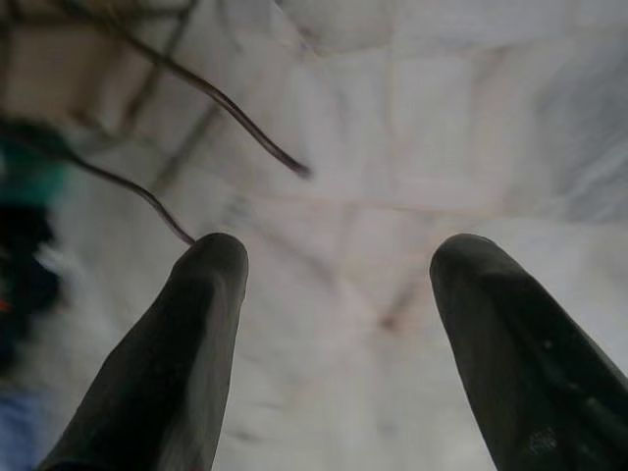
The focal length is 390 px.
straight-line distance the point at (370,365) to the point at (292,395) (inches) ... 10
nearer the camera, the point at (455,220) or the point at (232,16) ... point at (455,220)
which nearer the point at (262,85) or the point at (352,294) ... point at (352,294)
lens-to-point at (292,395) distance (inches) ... 36
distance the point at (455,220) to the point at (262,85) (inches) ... 21
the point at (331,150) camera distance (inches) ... 32
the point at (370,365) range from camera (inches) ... 31
